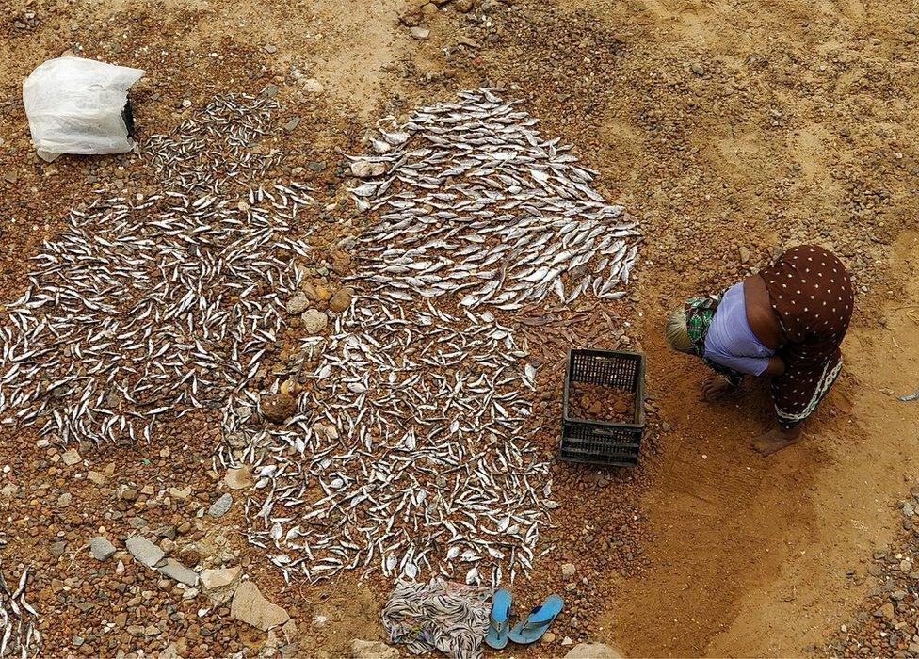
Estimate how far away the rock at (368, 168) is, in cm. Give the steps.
Edges: (348, 169), (386, 169)
True size ≈ 26.4 cm
Apparent size = 386 - 348 = 38 px
Focal length ≈ 820 px
Distance = focal length × true size / apparent size = 820 × 26.4 / 38 = 569.7 cm
